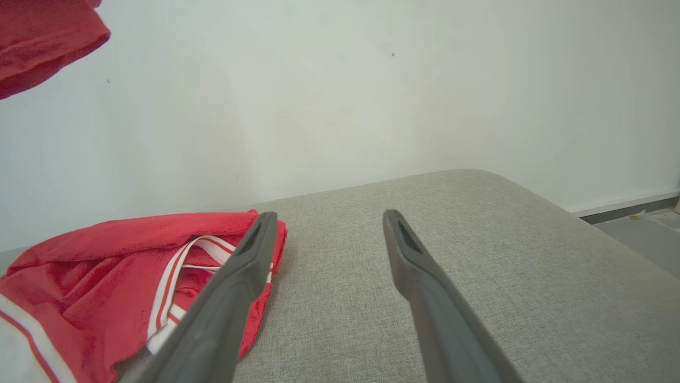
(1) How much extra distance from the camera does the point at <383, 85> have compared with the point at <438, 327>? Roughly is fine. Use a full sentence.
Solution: The depth of the point at <383, 85> exceeds that of the point at <438, 327> by 515 millimeters.
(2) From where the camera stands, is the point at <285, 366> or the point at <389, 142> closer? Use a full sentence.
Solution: Of the point at <389, 142> and the point at <285, 366>, the one nearer the lens is the point at <285, 366>.
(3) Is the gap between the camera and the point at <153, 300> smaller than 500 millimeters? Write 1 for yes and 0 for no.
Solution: 1
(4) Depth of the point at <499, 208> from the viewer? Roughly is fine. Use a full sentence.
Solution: The z-distance from the camera to the point at <499, 208> is 343 millimeters.
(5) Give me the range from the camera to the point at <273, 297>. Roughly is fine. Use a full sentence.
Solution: The range from the camera to the point at <273, 297> is 244 millimeters.
